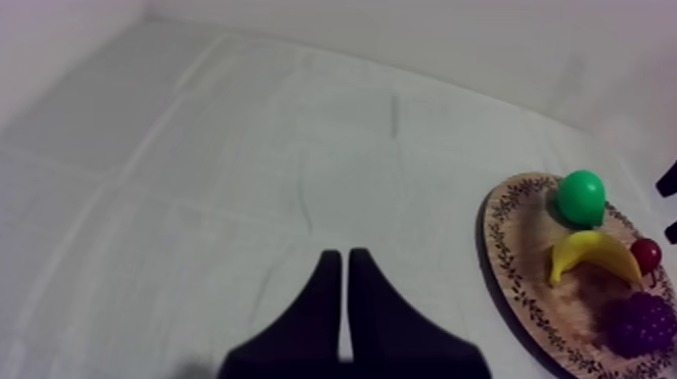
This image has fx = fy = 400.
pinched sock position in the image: not visible
pixel of the board: [506, 253]
grapes position in the image: [640, 323]
